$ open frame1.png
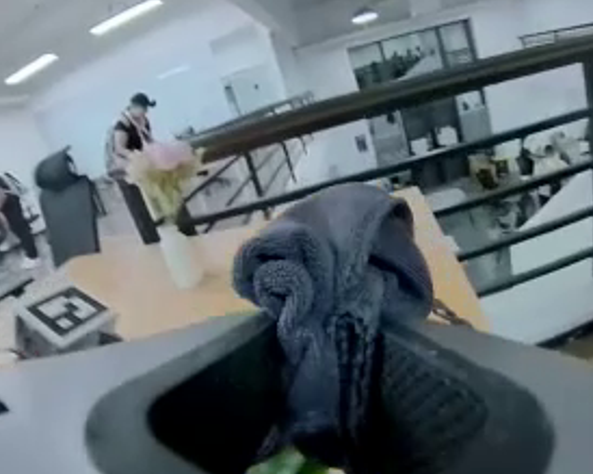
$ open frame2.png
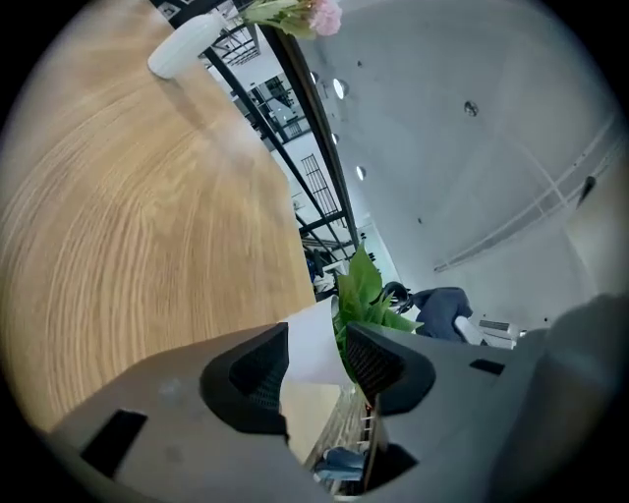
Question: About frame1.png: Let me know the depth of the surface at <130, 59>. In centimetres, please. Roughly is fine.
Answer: 476 centimeters from the camera.

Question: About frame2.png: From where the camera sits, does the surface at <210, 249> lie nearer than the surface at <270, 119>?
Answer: yep

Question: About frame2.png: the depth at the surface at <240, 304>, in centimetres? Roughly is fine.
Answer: About 15 centimeters from the camera.

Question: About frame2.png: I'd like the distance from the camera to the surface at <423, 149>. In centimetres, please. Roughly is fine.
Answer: Its depth is about 268 centimeters.

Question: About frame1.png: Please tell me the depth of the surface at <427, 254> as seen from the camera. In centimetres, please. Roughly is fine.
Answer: It's roughly 53 centimeters from the lens.

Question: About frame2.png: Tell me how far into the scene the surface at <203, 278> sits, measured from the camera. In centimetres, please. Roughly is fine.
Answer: 12 centimeters or so.

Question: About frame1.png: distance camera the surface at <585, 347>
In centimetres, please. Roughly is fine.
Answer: 91 centimeters.

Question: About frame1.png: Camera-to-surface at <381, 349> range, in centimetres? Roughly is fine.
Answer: Roughly 11 centimeters from the viewpoint.

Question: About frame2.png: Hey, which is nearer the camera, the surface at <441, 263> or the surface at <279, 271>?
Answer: The surface at <279, 271> is nearer the lens.

